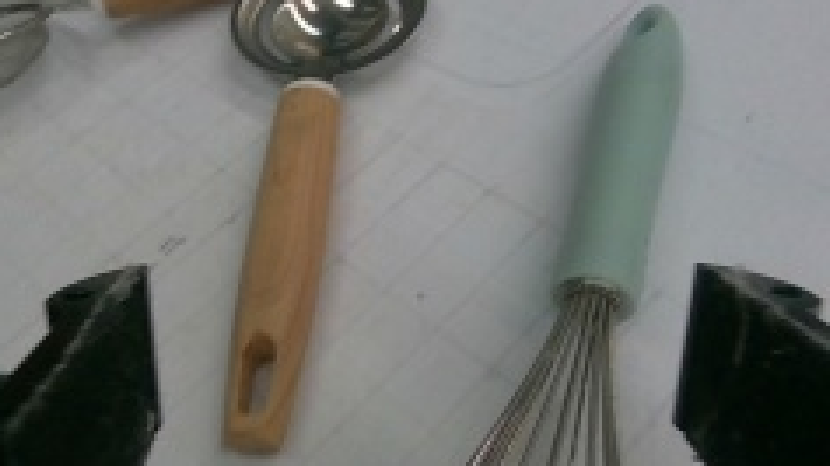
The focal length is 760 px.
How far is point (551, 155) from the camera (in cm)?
23.6
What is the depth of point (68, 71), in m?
0.303
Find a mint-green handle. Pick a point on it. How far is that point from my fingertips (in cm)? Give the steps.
Where the fingertips would meet: at (400, 340), depth ≈ 11.2 cm
Mint-green handle: at (635, 106), depth ≈ 21.6 cm
Ahead = object depth - fingertip depth = 21.6 - 11.2 = 10.4 cm
Right of the fingertips ≈ 7.6 cm
Down from the fingertips ≈ -5.9 cm
Total distance = √(ahead² + right² + down²) = √(10.4² + 7.6² + (-5.9)²) = 14.2 cm
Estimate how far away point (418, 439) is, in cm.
19.2
